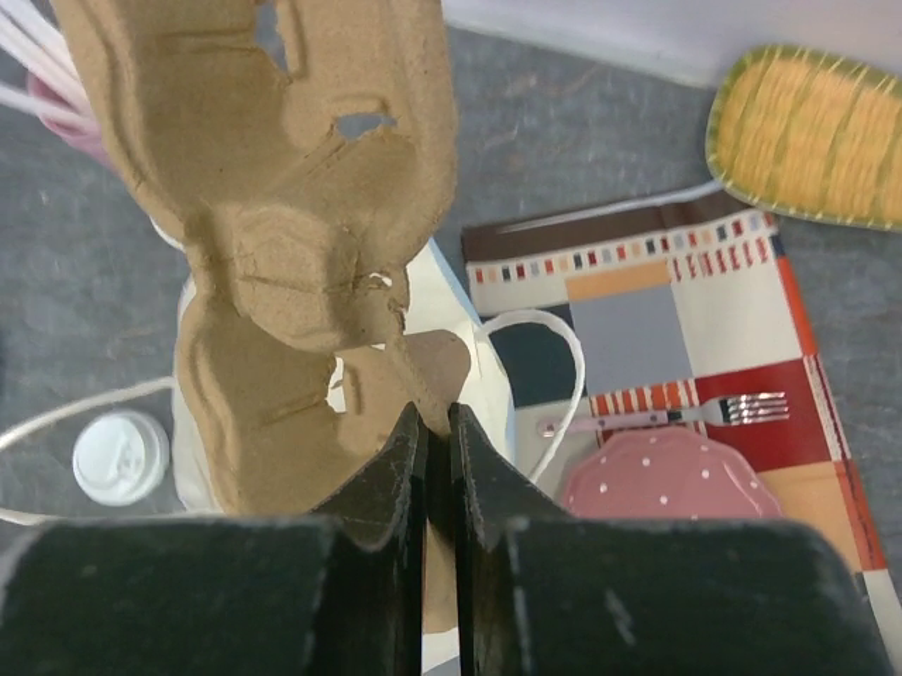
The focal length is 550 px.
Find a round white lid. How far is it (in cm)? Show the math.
Pixel: (120, 458)
Opposite edges: (85, 492), (156, 421)
Apparent size = √((156 - 85)² + (492 - 421)²) = 100 px
Actual size ≈ 9.1 cm
Distance = focal length × actual size / apparent size = 550 × 9.1 / 100 = 50.0 cm
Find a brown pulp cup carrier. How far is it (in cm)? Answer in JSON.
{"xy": [299, 221], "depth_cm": 12.3}
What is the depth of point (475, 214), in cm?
55.5
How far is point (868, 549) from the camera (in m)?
0.460
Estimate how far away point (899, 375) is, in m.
0.493
